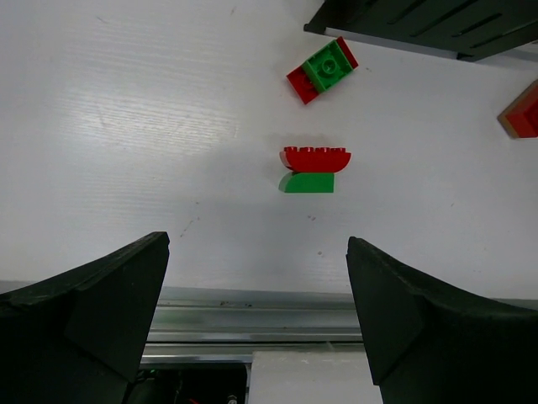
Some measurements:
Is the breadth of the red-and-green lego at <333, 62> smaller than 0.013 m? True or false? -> False
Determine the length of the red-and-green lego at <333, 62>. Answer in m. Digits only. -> 0.061
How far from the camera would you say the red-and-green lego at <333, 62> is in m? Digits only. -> 0.288
